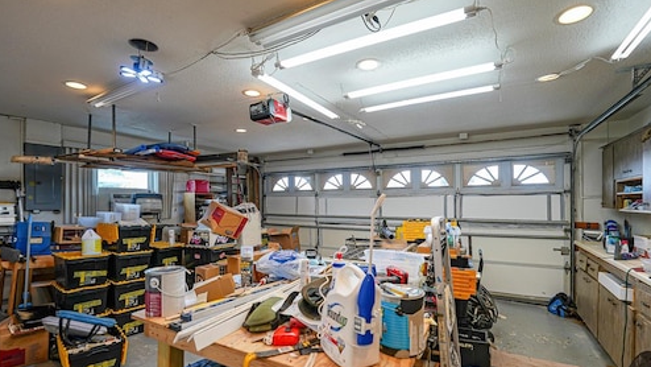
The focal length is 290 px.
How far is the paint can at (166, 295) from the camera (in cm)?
136.7
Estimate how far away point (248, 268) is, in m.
2.396
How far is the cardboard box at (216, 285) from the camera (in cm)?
165.3
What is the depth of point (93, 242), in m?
3.446
